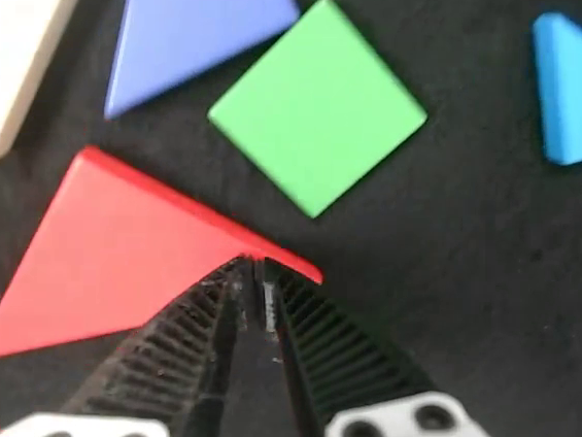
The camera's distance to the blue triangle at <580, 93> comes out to 0.102 m.
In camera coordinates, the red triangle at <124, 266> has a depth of 0.117 m.
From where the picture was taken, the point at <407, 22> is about 0.102 m away.
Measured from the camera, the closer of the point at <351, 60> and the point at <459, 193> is the point at <351, 60>.
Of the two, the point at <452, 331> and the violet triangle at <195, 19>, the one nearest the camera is the violet triangle at <195, 19>.
